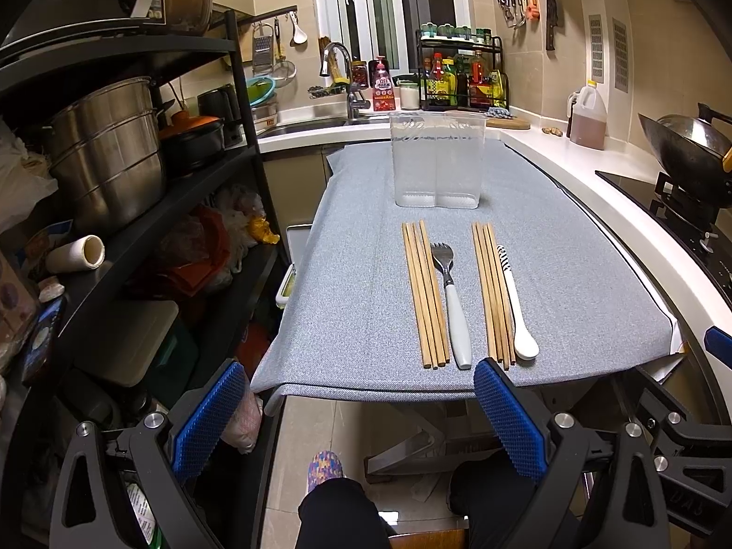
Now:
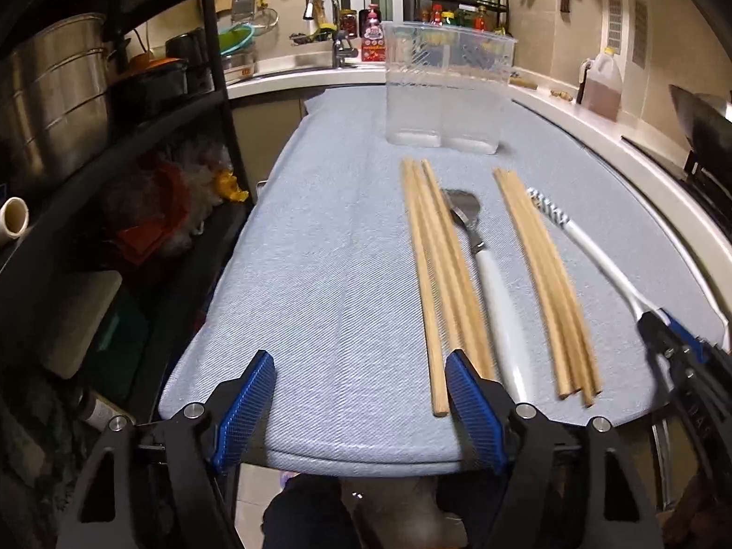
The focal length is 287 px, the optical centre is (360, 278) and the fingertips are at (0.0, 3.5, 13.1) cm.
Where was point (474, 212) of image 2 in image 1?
[449, 259]
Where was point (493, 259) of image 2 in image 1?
[456, 289]
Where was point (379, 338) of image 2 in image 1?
[389, 333]
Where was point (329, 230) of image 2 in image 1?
[359, 275]
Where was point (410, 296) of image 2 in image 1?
[407, 311]
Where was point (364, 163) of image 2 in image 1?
[379, 224]
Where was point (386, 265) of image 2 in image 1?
[393, 294]
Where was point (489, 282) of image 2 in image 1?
[451, 303]
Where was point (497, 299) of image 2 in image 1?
[454, 312]
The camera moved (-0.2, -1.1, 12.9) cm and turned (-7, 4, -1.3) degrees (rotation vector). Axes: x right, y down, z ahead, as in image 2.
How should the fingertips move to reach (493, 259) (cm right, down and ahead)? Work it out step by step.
Same point in image 1: (456, 289)
Lens distortion: small
Corrected for the turn = (456, 289) rotated by (7, -4, 1.3) degrees = (434, 256)
Parallax in x = 434 - 493 = -59 px
Pixels from centre = 434 - 360 = 74 px
Depth = (focal length · move right - pixels from centre · move ahead) / parallax = (287 · (-0.2) - 74 · 12.9) / (-59) = (-57.4 - 954.6) / (-59) = -1012 / (-59) = 17.2 cm
Right of the camera ≈ 8.5 cm
Down from the camera ≈ -1.2 cm
From the fingertips = (right, down, depth) - fingertips = (8.5, -1.2, 17.2) - (0.0, 3.5, 13.1) = (8.5, -4.7, 4.1) cm
Is that point where the fingertips would close? no
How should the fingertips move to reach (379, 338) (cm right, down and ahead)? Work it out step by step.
Same point in image 1: (389, 333)
Lens distortion: small
Corrected for the turn = (389, 333) rotated by (7, -4, 1.3) degrees = (368, 298)
Parallax in y = 298 - 338 = -40 px
Pixels from centre = 298 - 278 = 20 px
Depth = (focal length · move down - pixels from centre · move ahead) / parallax = (287 · (-1.1) - 20 · 12.9) / (-40) = (-315.7 - 258) / (-40) = -573.7 / (-40) = 14.3 cm
Right of the camera = (x - centre x) · depth / focal length = (379 - 360) · 14.3 / 287 = 0.9 cm
Down from the camera = (y - centre y) · depth / focal length = (338 - 278) · 14.3 / 287 = 3.0 cm
From the fingertips = (right, down, depth) - fingertips = (0.9, 3.0, 14.3) - (0.0, 3.5, 13.1) = (0.9, -0.5, 1.2) cm
Is that point where the fingertips would close? maybe
